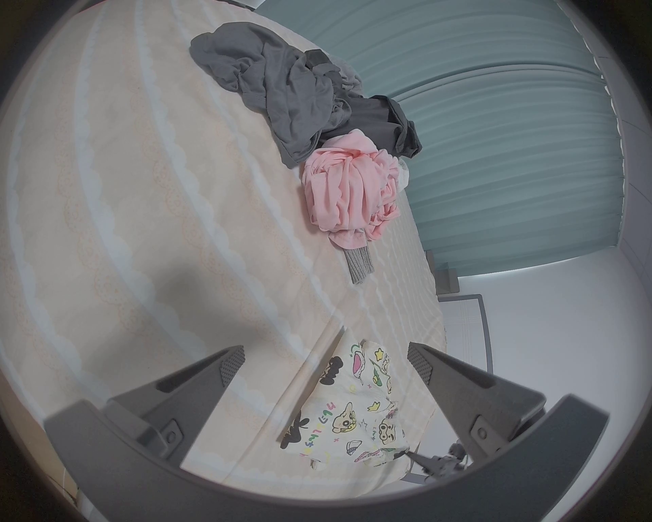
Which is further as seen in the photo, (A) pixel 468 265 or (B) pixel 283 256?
(A) pixel 468 265

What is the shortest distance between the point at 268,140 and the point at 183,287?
0.684 feet

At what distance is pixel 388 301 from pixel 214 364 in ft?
1.48

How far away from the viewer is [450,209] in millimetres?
1265

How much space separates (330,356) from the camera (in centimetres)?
23.3

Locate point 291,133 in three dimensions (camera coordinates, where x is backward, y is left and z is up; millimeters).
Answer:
(-204, 46, 172)

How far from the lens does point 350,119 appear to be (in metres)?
0.25

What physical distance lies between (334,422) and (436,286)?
1784 mm

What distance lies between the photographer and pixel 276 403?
15.4 cm

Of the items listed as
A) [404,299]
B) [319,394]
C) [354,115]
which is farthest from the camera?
[404,299]

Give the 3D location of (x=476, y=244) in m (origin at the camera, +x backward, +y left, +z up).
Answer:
(-1.340, -1.428, 0.153)

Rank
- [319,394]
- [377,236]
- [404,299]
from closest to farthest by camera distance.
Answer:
[319,394]
[377,236]
[404,299]

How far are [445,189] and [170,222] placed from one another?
162.1cm

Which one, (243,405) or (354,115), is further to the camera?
(354,115)

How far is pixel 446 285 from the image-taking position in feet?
4.92

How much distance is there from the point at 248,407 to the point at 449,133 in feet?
5.38

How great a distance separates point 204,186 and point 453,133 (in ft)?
5.06

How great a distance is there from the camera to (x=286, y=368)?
0.577ft

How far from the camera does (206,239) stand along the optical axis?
133mm

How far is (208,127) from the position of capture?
0.14 meters

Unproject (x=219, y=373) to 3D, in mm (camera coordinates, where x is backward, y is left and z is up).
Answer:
(-69, 52, -55)

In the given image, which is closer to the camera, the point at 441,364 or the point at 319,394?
the point at 441,364

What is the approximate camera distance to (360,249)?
328mm
